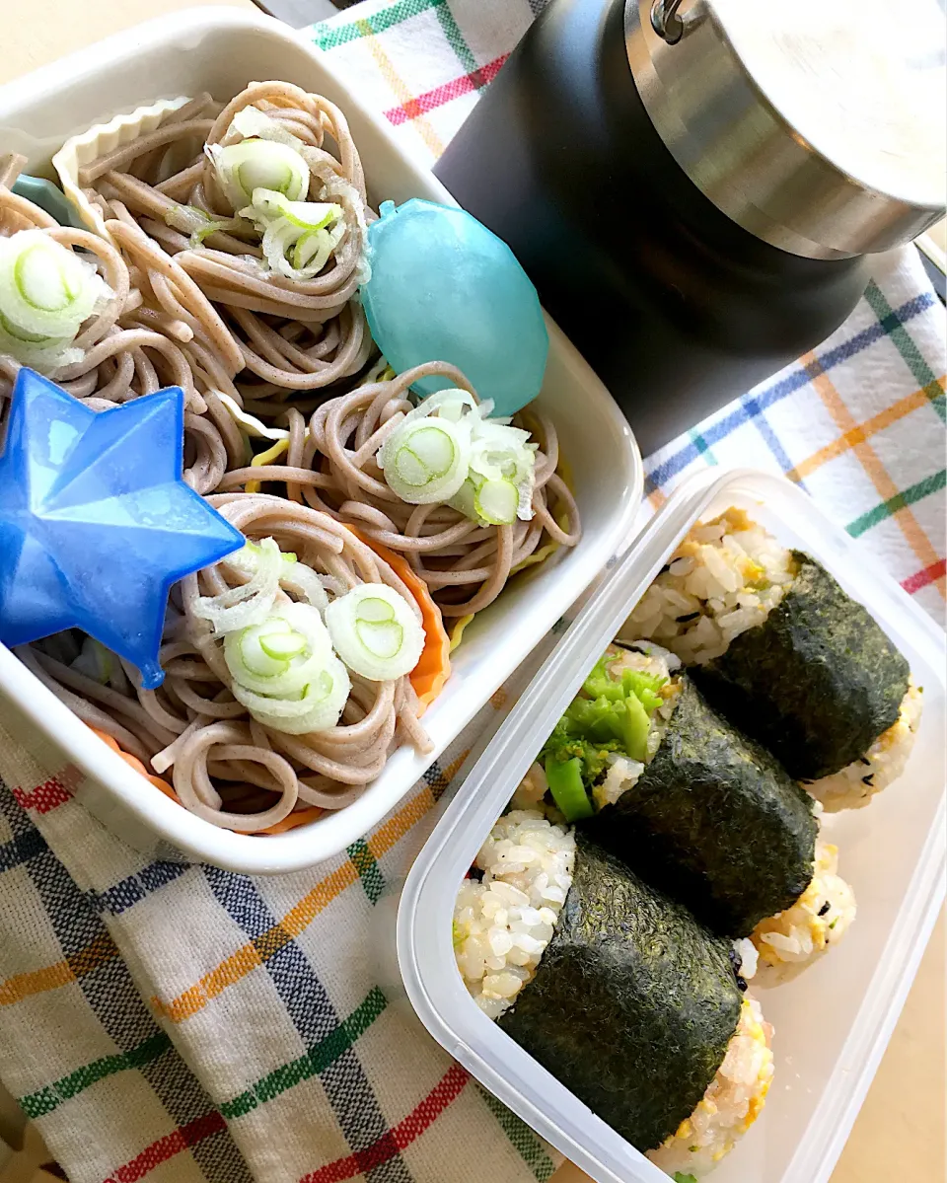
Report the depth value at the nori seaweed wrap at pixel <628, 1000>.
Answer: Approximately 12.5 in.
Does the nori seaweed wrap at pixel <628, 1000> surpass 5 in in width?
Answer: no
